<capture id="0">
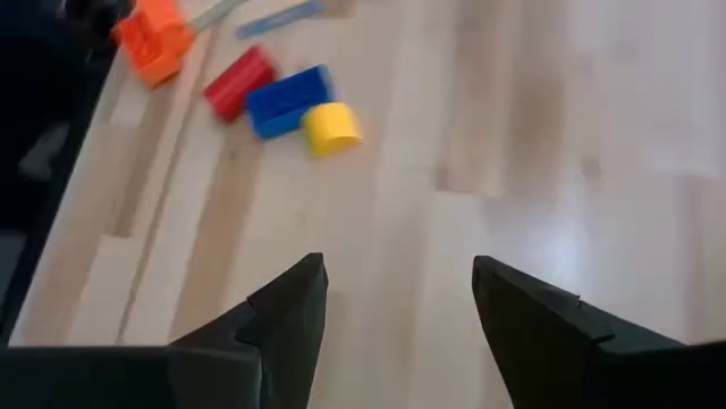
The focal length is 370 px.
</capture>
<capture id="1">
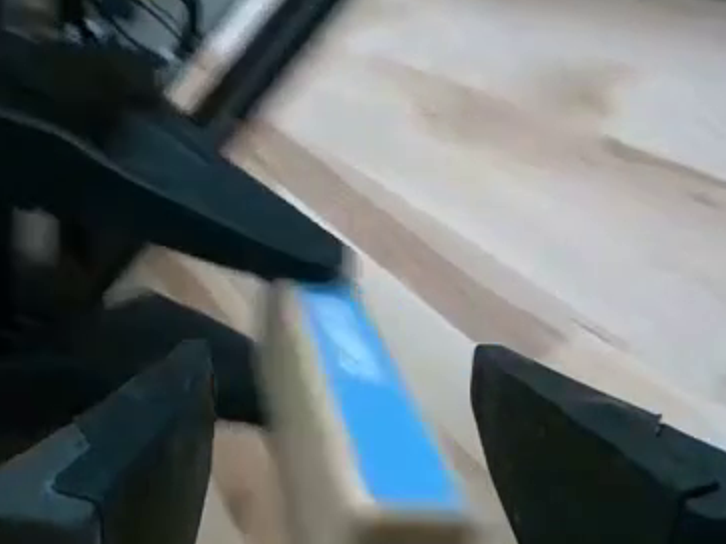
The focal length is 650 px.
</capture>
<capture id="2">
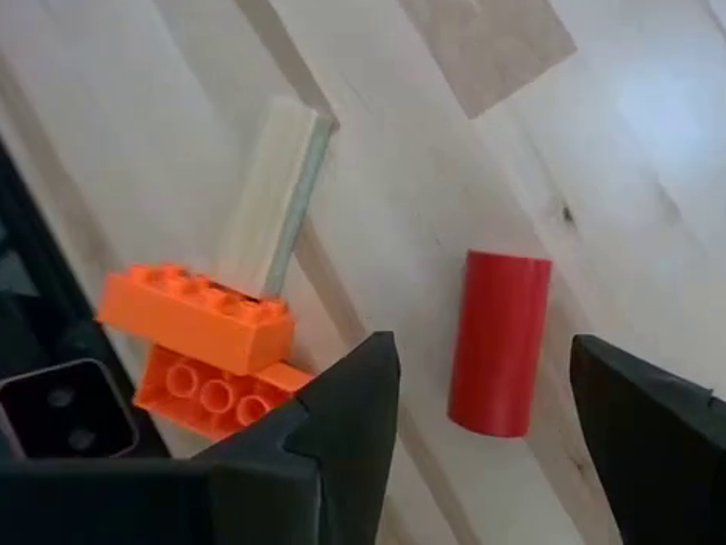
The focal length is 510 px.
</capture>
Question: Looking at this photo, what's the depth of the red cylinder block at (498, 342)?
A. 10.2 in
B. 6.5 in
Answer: B. 6.5 in

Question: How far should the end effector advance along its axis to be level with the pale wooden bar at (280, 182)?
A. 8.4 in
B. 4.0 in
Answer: B. 4.0 in

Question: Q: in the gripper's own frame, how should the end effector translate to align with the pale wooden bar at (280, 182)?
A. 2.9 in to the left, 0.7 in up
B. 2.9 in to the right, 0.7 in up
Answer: A. 2.9 in to the left, 0.7 in up

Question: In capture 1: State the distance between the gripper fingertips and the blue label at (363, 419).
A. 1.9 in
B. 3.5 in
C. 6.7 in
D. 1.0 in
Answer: D. 1.0 in

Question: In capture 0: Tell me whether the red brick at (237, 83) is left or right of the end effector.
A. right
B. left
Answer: B. left

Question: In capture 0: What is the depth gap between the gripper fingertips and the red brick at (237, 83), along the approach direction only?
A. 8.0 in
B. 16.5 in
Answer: A. 8.0 in

